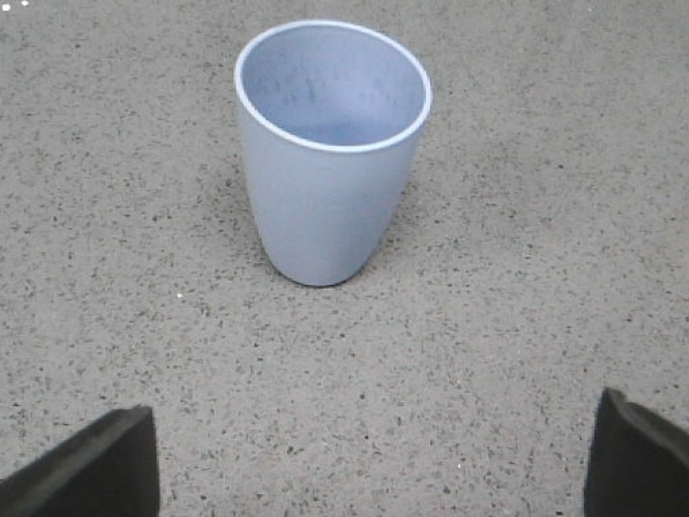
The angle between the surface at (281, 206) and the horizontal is 83°.
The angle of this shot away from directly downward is 38°.
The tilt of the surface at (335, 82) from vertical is 2°.
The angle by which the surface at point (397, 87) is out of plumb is 5°.
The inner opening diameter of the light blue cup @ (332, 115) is 2.9 inches.
